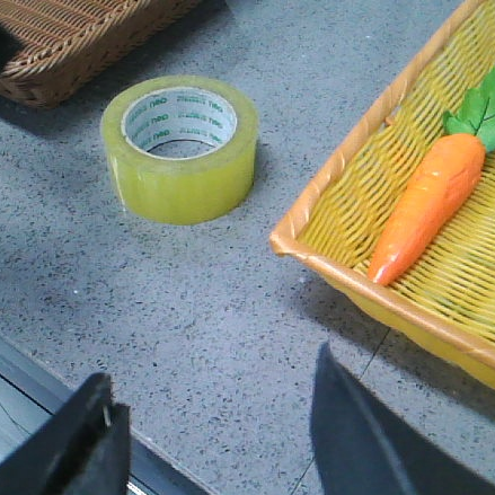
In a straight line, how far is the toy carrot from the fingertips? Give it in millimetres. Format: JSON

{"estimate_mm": 298}

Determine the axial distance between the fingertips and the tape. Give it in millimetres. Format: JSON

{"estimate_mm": 264}

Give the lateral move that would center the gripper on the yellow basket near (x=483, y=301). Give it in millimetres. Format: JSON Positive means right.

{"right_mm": 165}

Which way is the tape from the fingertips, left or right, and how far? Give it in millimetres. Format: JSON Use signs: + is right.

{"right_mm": -12}

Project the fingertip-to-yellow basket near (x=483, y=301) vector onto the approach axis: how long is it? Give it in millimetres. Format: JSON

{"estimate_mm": 214}

